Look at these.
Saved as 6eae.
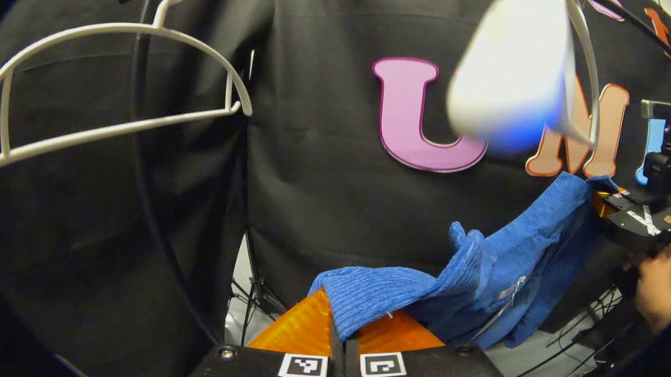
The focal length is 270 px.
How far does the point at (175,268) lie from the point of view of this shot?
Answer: ~223 mm
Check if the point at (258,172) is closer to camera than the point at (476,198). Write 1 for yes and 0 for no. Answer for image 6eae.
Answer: 0
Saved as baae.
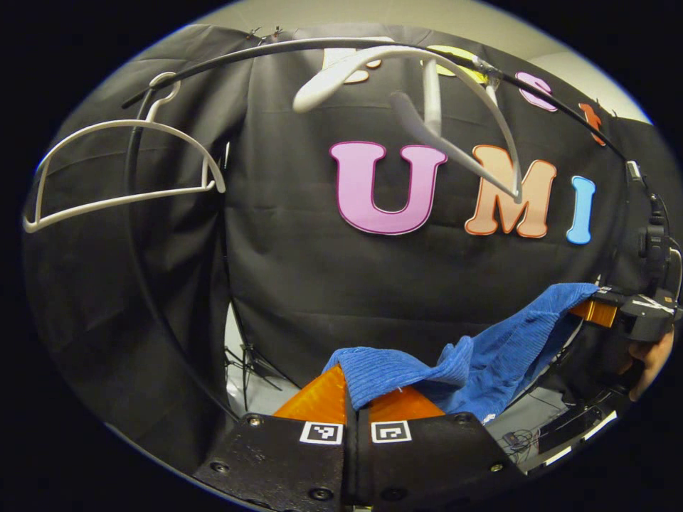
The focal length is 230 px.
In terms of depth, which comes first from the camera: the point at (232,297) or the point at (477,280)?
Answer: the point at (477,280)
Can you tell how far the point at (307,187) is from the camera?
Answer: ~592 mm
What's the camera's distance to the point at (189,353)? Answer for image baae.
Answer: ~488 mm
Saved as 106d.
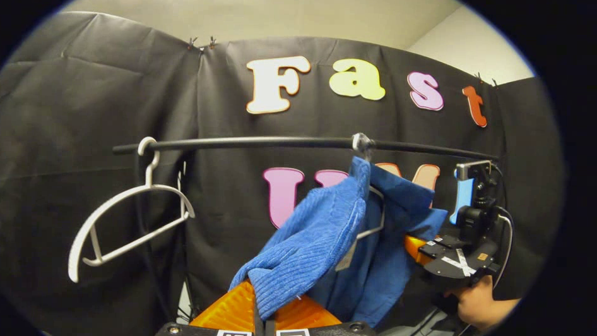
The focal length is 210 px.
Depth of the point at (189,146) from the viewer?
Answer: ~275 mm
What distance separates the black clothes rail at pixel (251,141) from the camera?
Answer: ~290 mm
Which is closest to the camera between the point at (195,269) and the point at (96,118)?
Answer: the point at (96,118)
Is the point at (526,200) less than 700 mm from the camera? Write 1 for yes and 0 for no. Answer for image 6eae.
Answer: 1
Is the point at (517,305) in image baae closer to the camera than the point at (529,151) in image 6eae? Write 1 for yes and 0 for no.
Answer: 0
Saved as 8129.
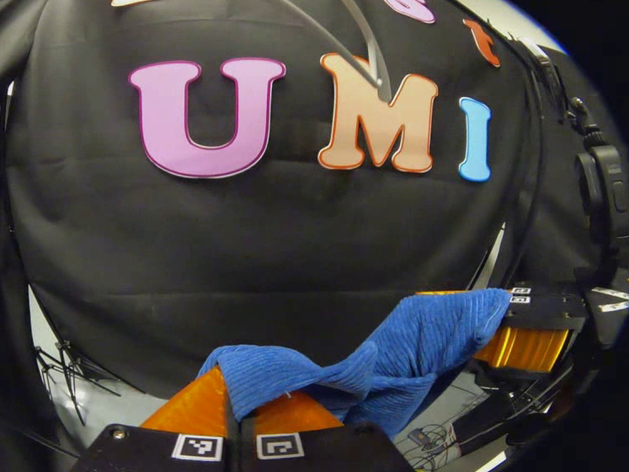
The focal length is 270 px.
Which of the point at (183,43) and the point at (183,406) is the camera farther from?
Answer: the point at (183,43)
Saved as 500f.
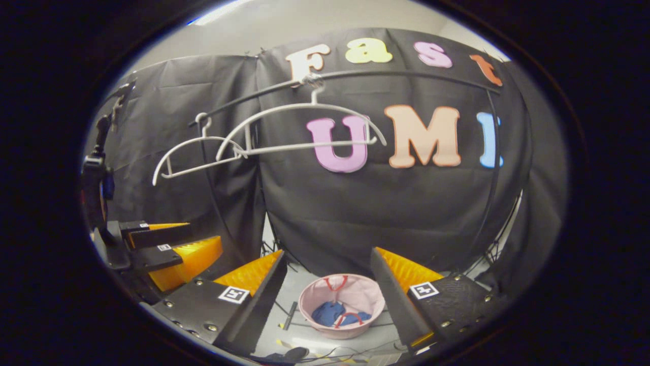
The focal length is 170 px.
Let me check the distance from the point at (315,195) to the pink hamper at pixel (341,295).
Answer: ~641 mm
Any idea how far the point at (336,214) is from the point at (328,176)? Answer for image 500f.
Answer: ~237 mm
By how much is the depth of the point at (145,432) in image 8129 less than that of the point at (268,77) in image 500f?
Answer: 694 mm
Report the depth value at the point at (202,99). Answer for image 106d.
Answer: ~838 mm
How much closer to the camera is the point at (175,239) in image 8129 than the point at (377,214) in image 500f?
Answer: 284 mm
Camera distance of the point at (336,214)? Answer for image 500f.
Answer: ~848 mm
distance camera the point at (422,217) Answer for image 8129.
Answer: ~664 mm
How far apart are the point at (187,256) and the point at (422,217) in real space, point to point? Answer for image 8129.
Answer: ~575 mm
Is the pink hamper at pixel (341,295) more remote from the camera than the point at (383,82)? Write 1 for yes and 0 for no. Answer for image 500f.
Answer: 1
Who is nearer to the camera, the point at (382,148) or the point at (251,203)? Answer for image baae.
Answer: the point at (382,148)
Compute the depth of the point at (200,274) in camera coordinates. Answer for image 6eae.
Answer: ~592 mm
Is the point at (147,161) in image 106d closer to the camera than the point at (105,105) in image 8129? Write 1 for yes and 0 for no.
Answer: 1
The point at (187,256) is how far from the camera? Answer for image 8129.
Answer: ~503 mm
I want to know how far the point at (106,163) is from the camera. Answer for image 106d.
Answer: ~363 mm
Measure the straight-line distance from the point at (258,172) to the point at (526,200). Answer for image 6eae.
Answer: ~702 mm
